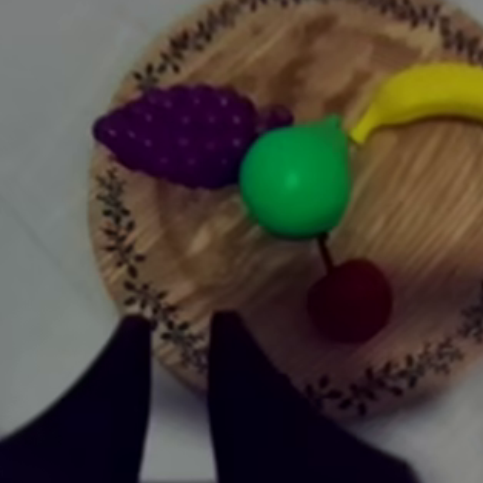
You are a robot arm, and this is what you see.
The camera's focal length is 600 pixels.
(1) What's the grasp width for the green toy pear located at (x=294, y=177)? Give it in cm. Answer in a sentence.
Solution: Measured across, the green toy pear located at (x=294, y=177) comes to 5.9cm.
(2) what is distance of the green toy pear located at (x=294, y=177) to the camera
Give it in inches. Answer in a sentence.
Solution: The green toy pear located at (x=294, y=177) is at a depth of 12.5in.
